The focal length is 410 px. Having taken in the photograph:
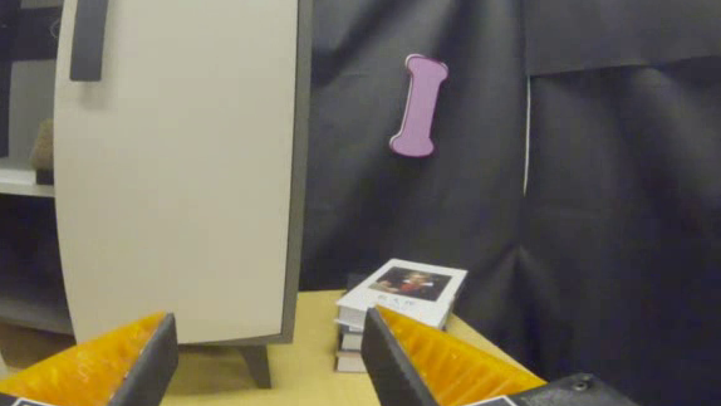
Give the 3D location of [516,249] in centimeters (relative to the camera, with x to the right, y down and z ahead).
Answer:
(50.0, 17.3, 120.2)

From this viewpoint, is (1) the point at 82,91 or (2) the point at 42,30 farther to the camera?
(2) the point at 42,30

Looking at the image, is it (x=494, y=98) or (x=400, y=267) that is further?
(x=494, y=98)

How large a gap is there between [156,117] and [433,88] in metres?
0.83

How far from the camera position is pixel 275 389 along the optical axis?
509 millimetres

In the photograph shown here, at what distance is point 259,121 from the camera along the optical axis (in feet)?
1.32

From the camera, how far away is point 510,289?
1.23 meters

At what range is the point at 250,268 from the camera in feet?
1.42

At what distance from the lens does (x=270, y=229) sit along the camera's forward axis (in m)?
0.44

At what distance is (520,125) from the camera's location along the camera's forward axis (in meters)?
1.12

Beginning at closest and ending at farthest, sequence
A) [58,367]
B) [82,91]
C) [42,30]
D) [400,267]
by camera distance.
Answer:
[58,367] < [82,91] < [42,30] < [400,267]

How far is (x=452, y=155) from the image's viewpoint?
3.549 feet

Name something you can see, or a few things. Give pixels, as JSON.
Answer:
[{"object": "white shelf", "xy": [1, 174]}]

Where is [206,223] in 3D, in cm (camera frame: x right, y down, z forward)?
(-15.8, 2.6, 39.6)

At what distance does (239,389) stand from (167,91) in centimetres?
45.3

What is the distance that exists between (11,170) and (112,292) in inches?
11.35

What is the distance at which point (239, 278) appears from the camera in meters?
0.43
